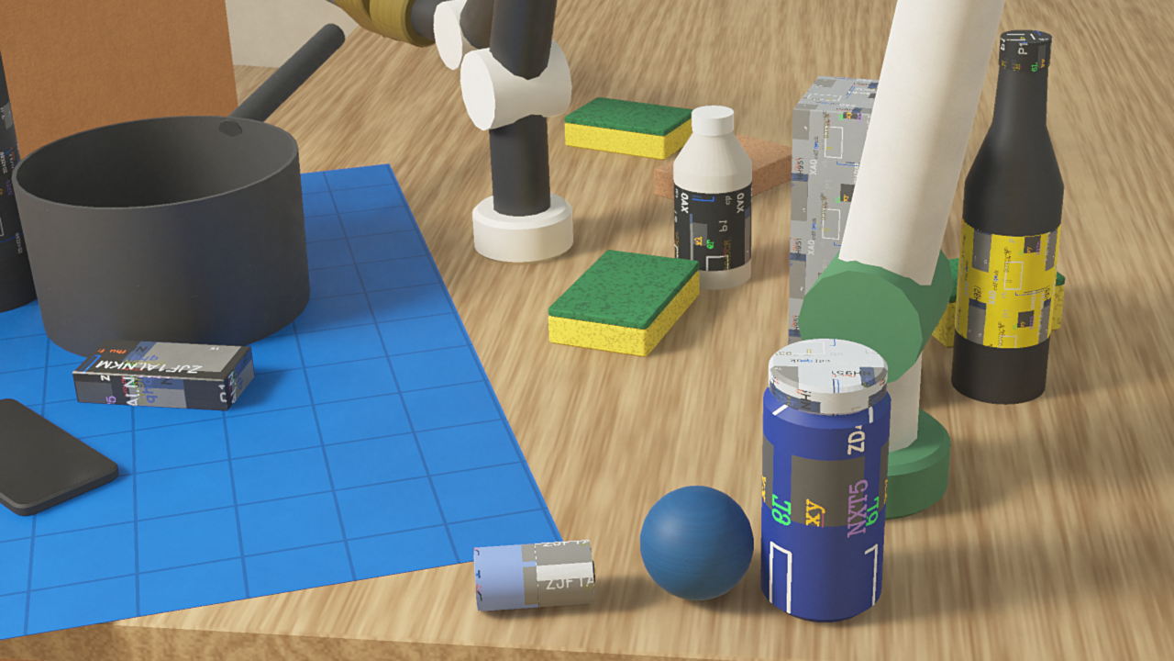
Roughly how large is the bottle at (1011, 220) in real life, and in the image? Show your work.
Actual size ≈ 23.5 cm
Endpoints: (995, 403), (1028, 30)
Size in pixels = √((1028 − 995)² + (403 − 30)²) = 374 px
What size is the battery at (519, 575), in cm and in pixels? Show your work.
Actual size ≈ 6.1 cm
Endpoints: (475, 579), (594, 571)
Size in pixels = √((594 − 475)² + (579 − 571)²) = 119 px
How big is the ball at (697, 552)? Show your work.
Actual size ≈ 5.8 cm
Endpoints: (697, 486), (697, 599)
Size in pixels = 599 − 486 = 113 px
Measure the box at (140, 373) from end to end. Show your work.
Actual size ≈ 11.4 cm
Endpoints: (74, 370), (251, 379)
Size in pixels = √((251 − 74)² + (379 − 370)²) = 177 px
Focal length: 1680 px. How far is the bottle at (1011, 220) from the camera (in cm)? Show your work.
Depth = focal length × actual size ÷ size in pixels = 1680 × 23.5 ÷ 374 = 105.6 cm
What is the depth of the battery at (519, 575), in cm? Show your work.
Depth = focal length × actual size ÷ size in pixels = 1680 × 6.1 ÷ 119 = 86.1 cm
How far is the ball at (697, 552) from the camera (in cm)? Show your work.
Depth = focal length × actual size ÷ size in pixels = 1680 × 5.8 ÷ 113 = 86.2 cm
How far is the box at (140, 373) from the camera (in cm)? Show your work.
Depth = focal length × actual size ÷ size in pixels = 1680 × 11.4 ÷ 177 = 108.2 cm
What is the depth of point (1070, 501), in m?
0.96
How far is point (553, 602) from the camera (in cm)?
87.0
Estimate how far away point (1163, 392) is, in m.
1.08
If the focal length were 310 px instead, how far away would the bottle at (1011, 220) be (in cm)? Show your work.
Depth = focal length × actual size ÷ size in pixels = 310 × 23.5 ÷ 374 = 19.5 cm
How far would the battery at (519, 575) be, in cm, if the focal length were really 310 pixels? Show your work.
Depth = focal length × actual size ÷ size in pixels = 310 × 6.1 ÷ 119 = 15.9 cm
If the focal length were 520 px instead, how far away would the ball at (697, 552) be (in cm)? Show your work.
Depth = focal length × actual size ÷ size in pixels = 520 × 5.8 ÷ 113 = 26.7 cm
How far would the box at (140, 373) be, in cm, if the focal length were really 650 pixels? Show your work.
Depth = focal length × actual size ÷ size in pixels = 650 × 11.4 ÷ 177 = 41.9 cm
